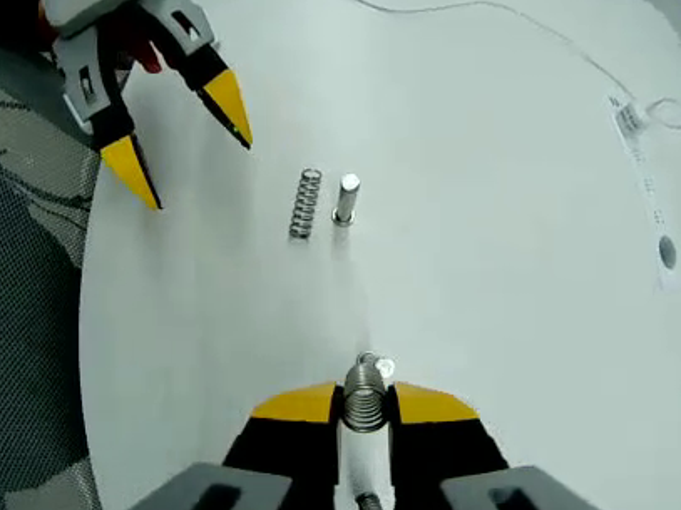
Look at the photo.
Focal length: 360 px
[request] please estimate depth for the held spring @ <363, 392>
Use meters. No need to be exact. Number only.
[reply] 0.12
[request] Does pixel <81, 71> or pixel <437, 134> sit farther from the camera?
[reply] pixel <437, 134>
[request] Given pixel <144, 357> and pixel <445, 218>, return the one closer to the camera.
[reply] pixel <144, 357>
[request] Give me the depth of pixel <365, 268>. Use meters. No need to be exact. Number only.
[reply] 0.26
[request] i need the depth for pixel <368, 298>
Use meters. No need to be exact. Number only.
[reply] 0.25
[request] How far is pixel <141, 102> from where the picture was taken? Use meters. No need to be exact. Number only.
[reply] 0.28
